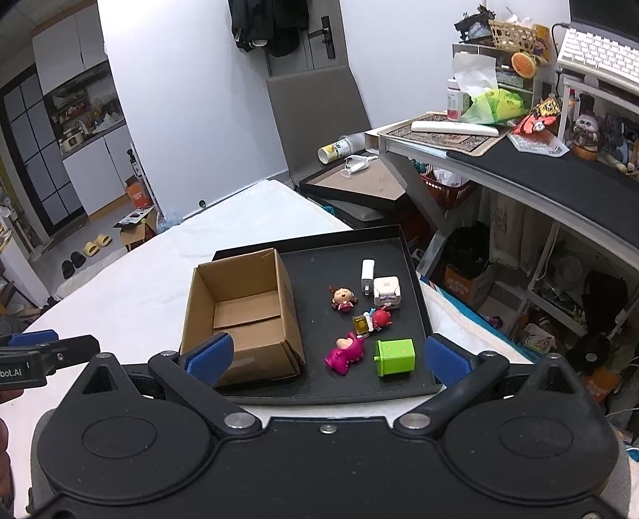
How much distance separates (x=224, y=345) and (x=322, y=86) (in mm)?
1090

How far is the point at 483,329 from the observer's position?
40.2 centimetres

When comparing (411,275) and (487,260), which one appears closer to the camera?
(411,275)

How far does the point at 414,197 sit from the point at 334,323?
0.371 m

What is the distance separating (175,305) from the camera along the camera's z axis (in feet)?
1.837

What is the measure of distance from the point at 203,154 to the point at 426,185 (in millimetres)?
1405

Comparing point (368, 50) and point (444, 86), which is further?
point (368, 50)

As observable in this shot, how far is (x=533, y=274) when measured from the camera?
0.625 m

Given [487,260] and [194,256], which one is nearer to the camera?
[194,256]

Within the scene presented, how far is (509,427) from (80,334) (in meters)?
0.823

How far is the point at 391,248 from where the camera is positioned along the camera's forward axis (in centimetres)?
57.6

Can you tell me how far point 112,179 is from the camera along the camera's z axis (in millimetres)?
2128

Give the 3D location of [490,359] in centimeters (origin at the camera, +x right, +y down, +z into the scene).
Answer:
(5.2, 3.1, 8.1)

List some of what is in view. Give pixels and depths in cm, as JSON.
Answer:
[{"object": "open cardboard box", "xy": [244, 315], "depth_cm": 49.5}, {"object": "black tray", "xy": [399, 248], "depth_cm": 57.3}, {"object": "cluttered desk", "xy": [519, 160], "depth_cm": 36.2}, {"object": "green block", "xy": [395, 356], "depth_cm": 36.1}, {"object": "white charger", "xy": [368, 274], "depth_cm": 49.1}, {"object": "yellow charm", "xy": [361, 325], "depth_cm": 43.8}]

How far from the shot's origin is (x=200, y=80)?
1315mm

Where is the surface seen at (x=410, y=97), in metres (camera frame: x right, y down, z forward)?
(0.280, -0.569, 0.874)

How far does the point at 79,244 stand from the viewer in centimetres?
185.7

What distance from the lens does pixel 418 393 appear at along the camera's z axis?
0.351 meters
